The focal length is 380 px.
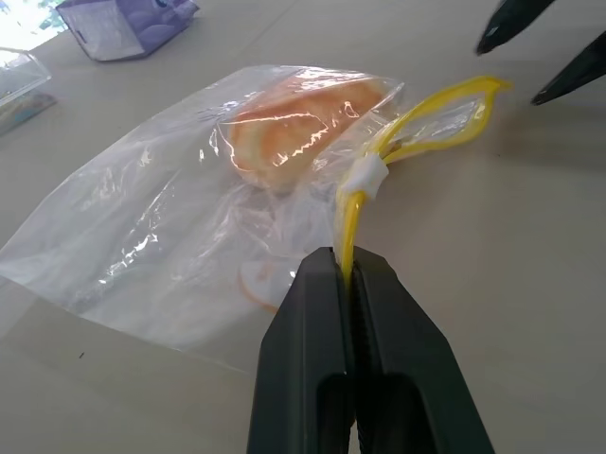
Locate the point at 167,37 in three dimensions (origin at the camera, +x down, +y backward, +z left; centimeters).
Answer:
(-22.1, -41.7, 15.1)

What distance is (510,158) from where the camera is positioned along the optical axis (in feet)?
0.52

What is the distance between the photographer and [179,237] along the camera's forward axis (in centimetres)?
16.6

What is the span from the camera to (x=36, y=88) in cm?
37.7

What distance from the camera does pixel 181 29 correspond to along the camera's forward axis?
438 millimetres

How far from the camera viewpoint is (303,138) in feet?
0.56

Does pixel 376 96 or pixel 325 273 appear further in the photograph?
pixel 376 96

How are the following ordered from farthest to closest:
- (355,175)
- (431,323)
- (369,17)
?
(369,17) > (355,175) > (431,323)

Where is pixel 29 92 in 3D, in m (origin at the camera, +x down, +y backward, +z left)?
(-0.141, -0.371, 0.273)

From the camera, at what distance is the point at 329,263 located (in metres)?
0.08

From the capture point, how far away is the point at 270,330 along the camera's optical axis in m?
0.07

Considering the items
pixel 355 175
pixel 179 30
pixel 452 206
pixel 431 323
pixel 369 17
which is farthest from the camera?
pixel 179 30

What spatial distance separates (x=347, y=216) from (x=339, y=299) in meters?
0.02

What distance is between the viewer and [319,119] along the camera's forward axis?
0.17m

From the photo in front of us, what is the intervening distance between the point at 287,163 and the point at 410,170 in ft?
0.18

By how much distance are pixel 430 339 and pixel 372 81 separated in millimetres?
153

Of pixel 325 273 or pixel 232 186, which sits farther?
pixel 232 186

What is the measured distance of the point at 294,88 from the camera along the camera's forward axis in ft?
0.64

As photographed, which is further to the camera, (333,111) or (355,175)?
(333,111)

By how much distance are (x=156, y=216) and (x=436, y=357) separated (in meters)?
0.15

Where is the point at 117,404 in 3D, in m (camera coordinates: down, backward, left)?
(0.059, -0.125, 0.062)

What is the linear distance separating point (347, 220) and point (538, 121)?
0.14m

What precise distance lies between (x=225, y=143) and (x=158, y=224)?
0.177 ft
